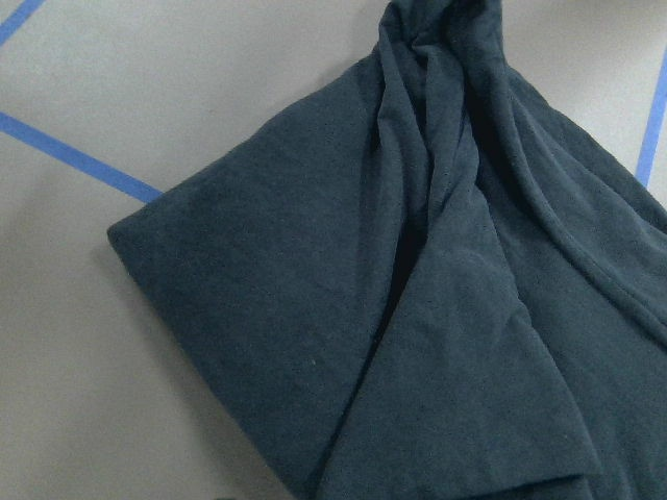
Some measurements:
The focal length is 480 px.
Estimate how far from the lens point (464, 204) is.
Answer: The depth of point (464, 204) is 9.4 in.
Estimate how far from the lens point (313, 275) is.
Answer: The depth of point (313, 275) is 9.1 in.
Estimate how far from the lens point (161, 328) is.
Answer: The depth of point (161, 328) is 9.5 in.
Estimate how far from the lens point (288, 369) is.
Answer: The depth of point (288, 369) is 8.4 in.
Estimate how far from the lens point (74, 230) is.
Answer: The depth of point (74, 230) is 10.0 in.
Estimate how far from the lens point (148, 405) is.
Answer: The depth of point (148, 405) is 9.1 in.
